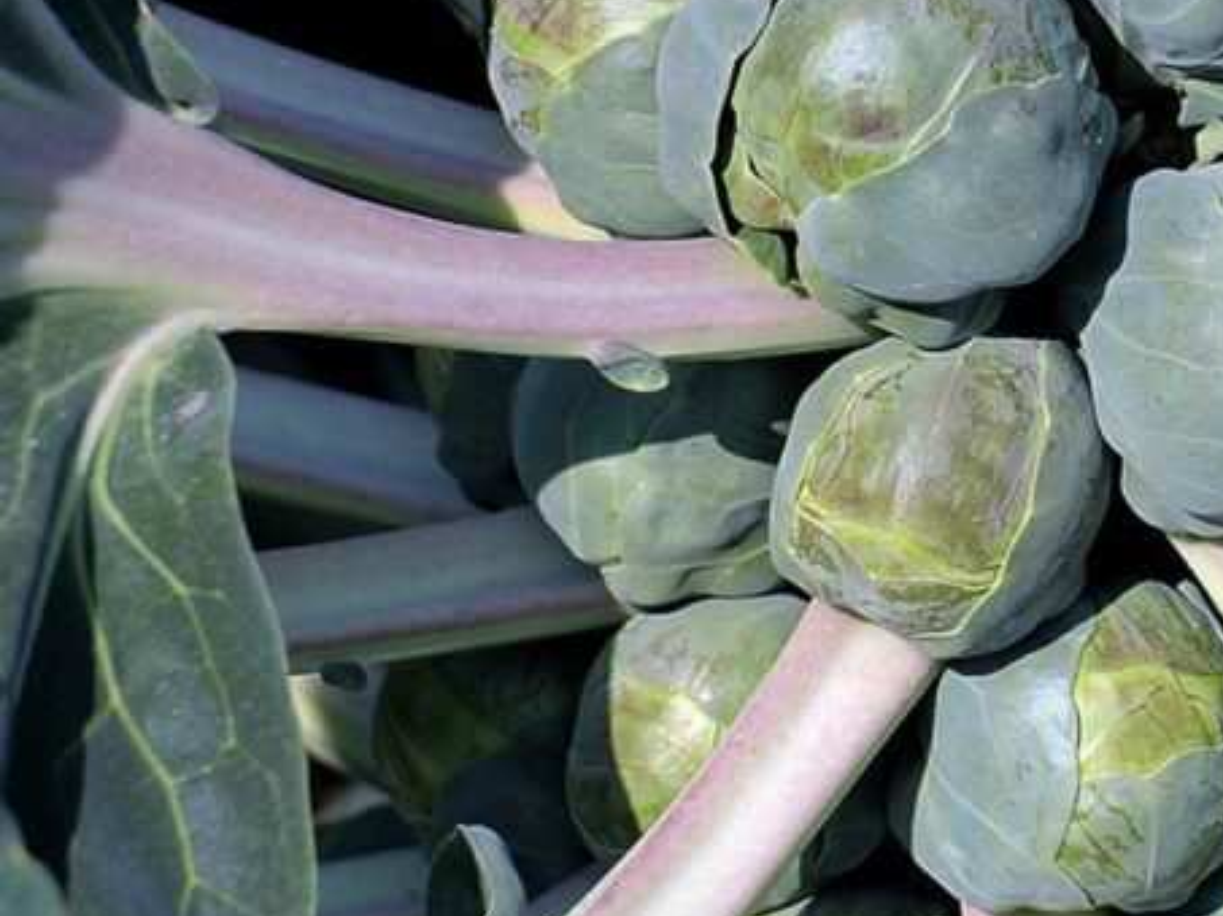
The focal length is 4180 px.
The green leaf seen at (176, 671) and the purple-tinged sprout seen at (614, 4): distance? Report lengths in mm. 72
